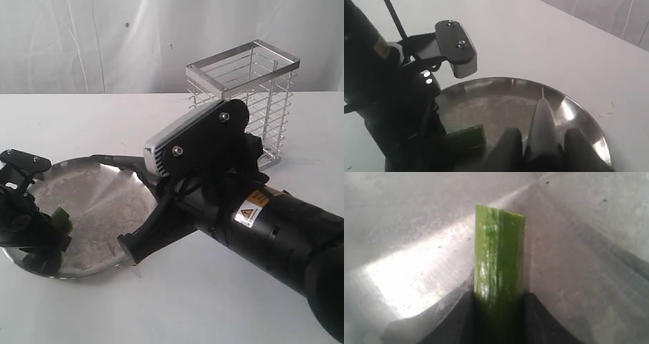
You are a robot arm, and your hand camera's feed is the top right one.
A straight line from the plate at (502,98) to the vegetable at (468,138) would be ten centimetres long.
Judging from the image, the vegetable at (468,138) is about four centimetres long.
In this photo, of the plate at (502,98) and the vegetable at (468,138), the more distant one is the plate.
